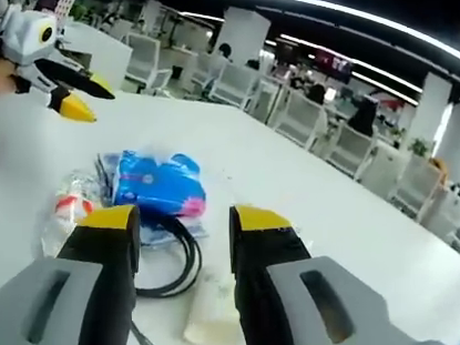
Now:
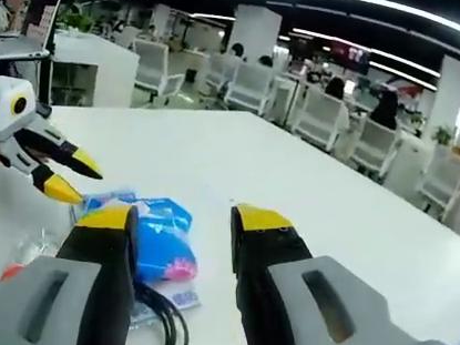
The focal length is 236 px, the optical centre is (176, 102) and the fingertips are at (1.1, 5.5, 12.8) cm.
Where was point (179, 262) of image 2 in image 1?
[191, 201]
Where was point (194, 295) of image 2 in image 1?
[203, 229]
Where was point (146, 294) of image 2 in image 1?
[168, 221]
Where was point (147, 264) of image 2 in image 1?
[165, 200]
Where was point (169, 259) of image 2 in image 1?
[183, 195]
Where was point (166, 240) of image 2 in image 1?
[182, 179]
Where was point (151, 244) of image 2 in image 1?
[170, 182]
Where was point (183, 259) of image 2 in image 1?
[195, 198]
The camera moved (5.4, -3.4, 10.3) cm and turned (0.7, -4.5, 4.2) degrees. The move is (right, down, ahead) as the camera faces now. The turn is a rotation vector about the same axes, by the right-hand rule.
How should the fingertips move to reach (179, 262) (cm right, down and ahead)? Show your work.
In image 1: (191, 201)
Lens distortion: too large to triangulate
Depth ≈ 20.6 cm
Right of the camera ≈ 0.3 cm
Down from the camera ≈ 16.8 cm
From the fingertips = (right, down, depth) - fingertips = (0.3, 16.8, 20.6) - (1.1, 5.5, 12.8) = (-0.8, 11.3, 7.8) cm
Between the fingers? no
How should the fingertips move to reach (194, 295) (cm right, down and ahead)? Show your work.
In image 1: (203, 229)
Lens distortion: too large to triangulate
Depth ≈ 20.8 cm
Right of the camera ≈ 2.1 cm
Down from the camera ≈ 22.7 cm
From the fingertips = (right, down, depth) - fingertips = (2.1, 22.7, 20.8) - (1.1, 5.5, 12.8) = (1.0, 17.2, 8.0) cm
Between the fingers? no
